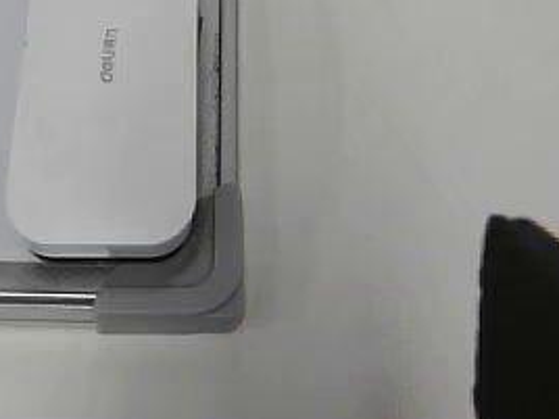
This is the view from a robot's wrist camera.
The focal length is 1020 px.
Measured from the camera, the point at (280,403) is 12.7 inches away.
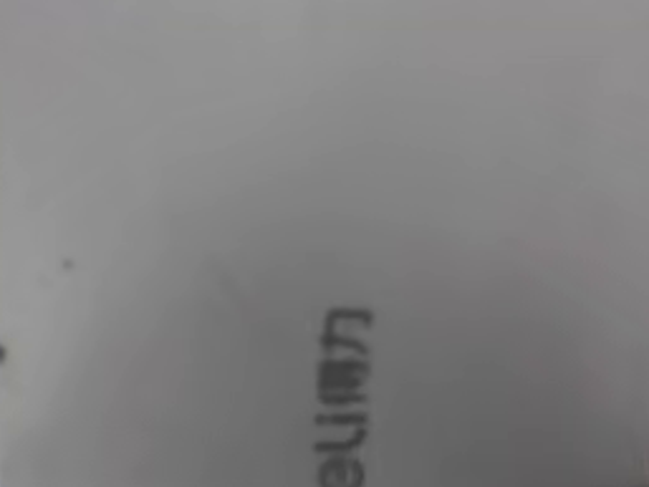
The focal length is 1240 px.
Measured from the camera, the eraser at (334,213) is 4.0 inches away.
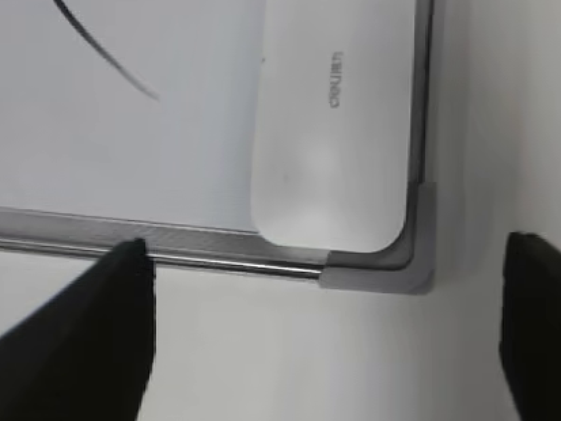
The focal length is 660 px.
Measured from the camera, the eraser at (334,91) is 10.8 inches away.
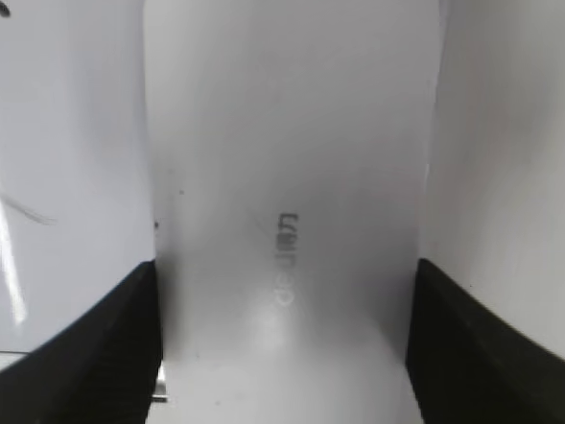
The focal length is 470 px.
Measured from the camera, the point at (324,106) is 4.1 inches away.
